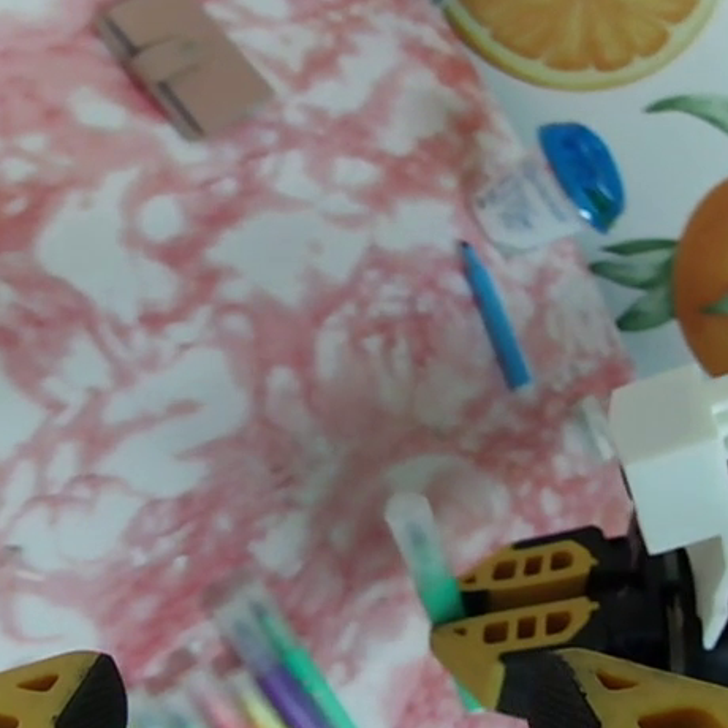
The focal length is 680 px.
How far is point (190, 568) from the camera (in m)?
0.28
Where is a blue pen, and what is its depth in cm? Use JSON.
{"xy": [489, 303], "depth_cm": 48.9}
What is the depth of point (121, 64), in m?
0.35
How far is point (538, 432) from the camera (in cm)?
49.2
